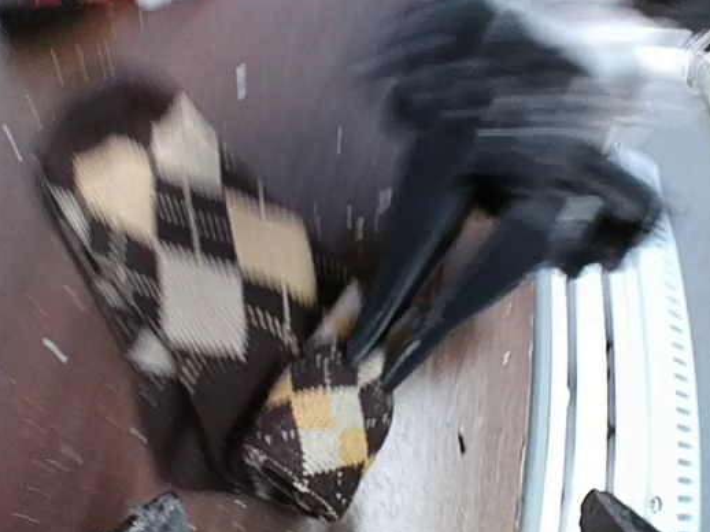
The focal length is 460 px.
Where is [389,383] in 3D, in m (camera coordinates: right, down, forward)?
(0.011, 0.039, 0.148)

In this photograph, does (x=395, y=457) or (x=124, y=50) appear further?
(x=124, y=50)

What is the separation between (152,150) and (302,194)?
0.241 ft

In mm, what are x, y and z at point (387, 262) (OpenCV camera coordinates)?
(10, -1, 141)

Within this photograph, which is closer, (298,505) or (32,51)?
(298,505)

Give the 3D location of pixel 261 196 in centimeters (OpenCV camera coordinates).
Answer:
(-4.2, -3.1, 20.1)

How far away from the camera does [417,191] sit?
0.132 m

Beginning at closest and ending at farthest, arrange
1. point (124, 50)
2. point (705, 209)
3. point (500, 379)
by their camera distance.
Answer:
point (500, 379)
point (124, 50)
point (705, 209)

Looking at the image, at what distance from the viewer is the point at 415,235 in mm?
133

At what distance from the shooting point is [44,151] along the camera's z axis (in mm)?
183

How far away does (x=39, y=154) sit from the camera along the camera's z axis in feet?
0.599

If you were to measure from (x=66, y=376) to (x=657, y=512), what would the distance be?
0.939 feet

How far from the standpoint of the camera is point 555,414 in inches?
7.84

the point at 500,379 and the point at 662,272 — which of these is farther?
the point at 662,272

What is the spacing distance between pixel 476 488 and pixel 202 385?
118mm

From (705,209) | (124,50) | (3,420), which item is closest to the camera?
(3,420)

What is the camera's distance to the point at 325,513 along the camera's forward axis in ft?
0.413

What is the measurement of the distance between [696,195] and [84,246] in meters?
0.470

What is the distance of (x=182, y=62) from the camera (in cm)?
23.3

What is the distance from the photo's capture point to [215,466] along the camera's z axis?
142 mm

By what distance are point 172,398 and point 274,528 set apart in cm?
5.9

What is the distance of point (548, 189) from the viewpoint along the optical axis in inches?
4.72

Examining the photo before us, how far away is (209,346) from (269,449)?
0.051 m
